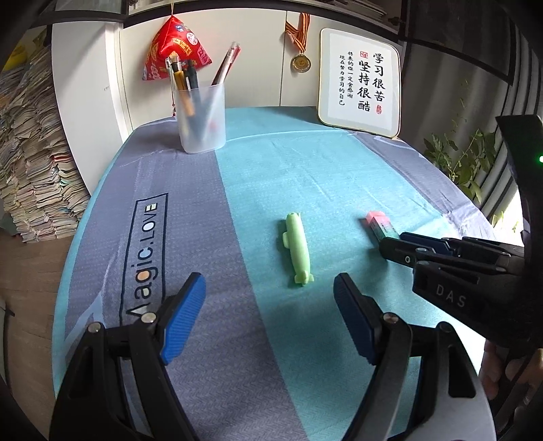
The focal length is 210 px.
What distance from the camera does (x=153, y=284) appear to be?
0.13m

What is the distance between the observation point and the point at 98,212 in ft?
0.57

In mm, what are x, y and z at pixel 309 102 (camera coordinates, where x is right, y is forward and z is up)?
(132, 656, 427)

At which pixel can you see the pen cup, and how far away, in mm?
(202, 117), 236 mm

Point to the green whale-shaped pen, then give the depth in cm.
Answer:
(298,249), 15.0 cm

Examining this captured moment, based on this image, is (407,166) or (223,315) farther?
(407,166)

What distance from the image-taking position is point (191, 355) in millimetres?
100

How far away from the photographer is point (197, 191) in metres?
0.21

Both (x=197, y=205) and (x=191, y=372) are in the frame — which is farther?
(x=197, y=205)

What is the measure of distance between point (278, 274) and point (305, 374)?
7.3 centimetres

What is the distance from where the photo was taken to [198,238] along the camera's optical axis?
0.16m

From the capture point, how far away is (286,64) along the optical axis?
0.53 meters

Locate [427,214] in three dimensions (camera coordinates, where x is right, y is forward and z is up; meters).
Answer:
(0.193, 0.207, 0.009)

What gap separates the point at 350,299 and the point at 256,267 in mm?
78

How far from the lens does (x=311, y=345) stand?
11.1 centimetres

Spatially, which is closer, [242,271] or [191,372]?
[191,372]

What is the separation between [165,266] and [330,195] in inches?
6.84

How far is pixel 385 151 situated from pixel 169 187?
0.34 meters

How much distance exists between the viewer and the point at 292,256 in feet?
0.49
